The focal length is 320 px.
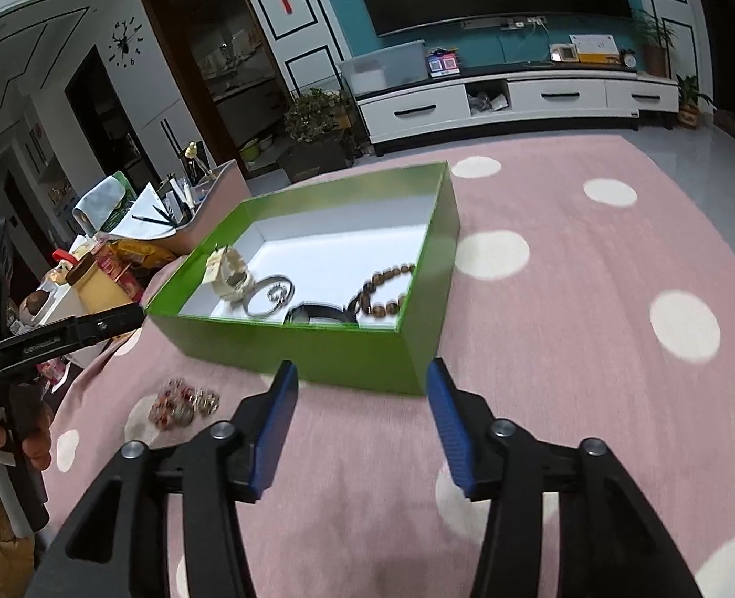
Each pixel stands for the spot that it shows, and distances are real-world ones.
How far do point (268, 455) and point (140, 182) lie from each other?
4.529 meters

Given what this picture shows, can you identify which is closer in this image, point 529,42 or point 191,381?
point 191,381

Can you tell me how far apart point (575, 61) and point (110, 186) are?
2.242m

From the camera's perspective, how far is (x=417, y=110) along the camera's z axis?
153.0 centimetres

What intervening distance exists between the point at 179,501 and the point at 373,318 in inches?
8.99

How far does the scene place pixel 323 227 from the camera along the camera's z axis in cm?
38.9

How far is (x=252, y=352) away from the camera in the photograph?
0.772 ft

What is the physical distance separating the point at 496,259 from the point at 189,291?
32.4 centimetres

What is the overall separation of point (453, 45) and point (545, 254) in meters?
1.918

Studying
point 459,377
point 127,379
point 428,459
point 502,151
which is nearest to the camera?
point 428,459

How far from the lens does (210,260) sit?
1.072ft

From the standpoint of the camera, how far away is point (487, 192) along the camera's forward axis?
0.356 metres

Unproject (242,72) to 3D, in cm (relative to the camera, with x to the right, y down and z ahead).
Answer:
(-160.5, -287.1, 315.8)

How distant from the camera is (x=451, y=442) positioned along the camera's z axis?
8.6cm

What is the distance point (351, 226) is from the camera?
0.375m

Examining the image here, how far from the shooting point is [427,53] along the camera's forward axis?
135.6 cm

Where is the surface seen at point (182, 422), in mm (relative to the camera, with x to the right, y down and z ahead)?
(-170, 116, 247)

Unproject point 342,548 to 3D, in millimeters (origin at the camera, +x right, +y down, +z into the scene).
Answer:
(-14, 145, 146)

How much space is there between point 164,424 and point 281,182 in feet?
6.869

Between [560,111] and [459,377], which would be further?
[560,111]

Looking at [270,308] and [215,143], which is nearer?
[270,308]

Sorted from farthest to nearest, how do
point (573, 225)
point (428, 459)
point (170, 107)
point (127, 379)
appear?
point (170, 107)
point (127, 379)
point (573, 225)
point (428, 459)

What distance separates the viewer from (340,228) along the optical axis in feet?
1.253
